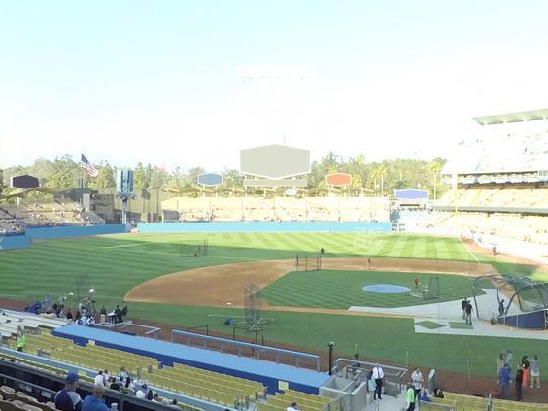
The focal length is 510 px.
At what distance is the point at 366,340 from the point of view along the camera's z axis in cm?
2136

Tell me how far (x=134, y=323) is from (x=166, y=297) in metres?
5.90

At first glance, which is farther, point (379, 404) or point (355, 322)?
point (355, 322)

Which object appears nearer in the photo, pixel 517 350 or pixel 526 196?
pixel 517 350

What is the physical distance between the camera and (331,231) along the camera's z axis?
77216 mm

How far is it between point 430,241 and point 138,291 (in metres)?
41.3

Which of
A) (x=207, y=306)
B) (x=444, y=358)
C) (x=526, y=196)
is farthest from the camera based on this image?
(x=526, y=196)

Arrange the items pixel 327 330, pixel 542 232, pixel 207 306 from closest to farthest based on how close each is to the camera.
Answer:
pixel 327 330 < pixel 207 306 < pixel 542 232

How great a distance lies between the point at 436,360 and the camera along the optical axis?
61.4 feet

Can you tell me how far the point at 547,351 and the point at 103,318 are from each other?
18485 millimetres

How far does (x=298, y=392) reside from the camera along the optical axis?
489 inches

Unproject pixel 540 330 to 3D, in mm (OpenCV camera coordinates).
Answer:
(12038, 5657, 22905)

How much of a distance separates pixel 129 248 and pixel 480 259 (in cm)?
3510

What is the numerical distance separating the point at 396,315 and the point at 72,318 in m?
15.8

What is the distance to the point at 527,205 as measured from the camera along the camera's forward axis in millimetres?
64205

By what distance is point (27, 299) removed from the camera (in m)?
28.7

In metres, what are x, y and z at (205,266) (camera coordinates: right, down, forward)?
(-5.66, 5.06, 41.88)

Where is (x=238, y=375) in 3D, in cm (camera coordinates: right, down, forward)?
(-96, 460, 1379)

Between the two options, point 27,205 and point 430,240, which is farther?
point 27,205

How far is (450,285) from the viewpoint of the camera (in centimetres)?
3404

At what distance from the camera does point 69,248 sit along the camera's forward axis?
53028mm

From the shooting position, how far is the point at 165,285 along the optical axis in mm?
33890

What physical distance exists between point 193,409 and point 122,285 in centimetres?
2397
